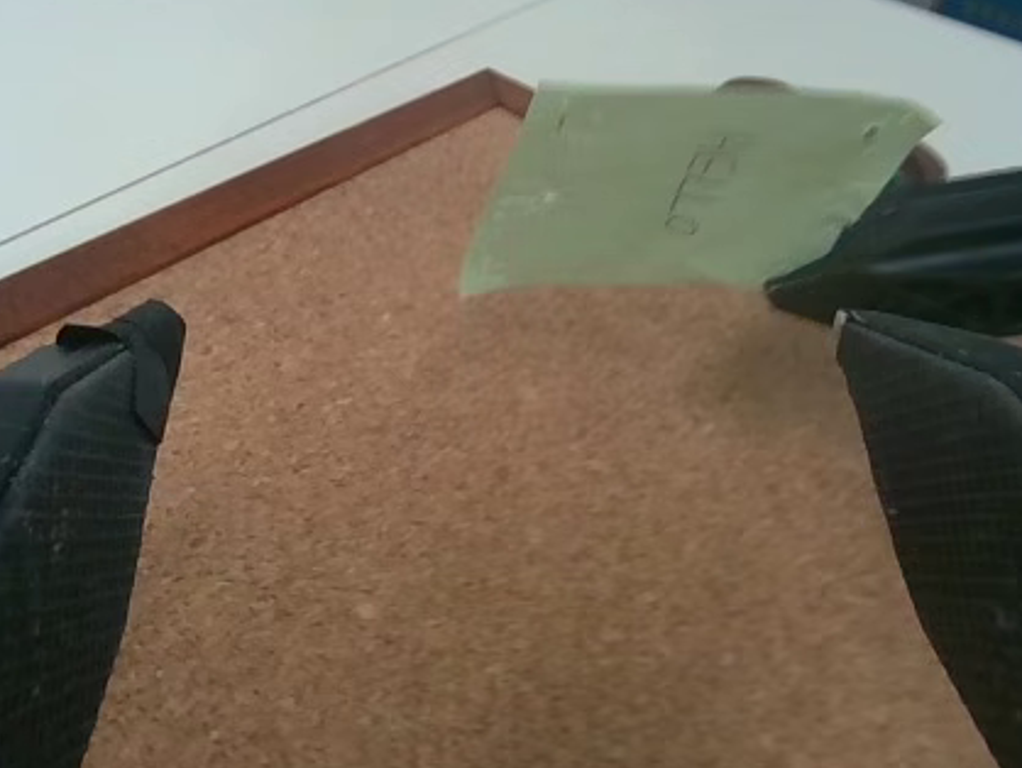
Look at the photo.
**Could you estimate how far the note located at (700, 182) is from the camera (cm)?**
17.6 cm

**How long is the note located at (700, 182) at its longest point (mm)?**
74 mm

